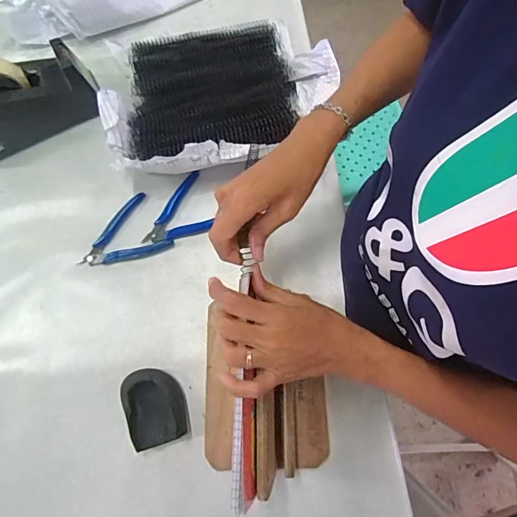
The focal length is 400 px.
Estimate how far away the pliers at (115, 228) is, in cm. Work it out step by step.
Edge pixels: (142, 192), (87, 265)
Physical size parallel to the image plane ≈ 12.7 cm
Apparent size = √((142 - 87)² + (265 - 192)²) = 91 px
Depth = focal length × physical size / apparent size = 400 × 12.7 / 91 = 55.8 cm
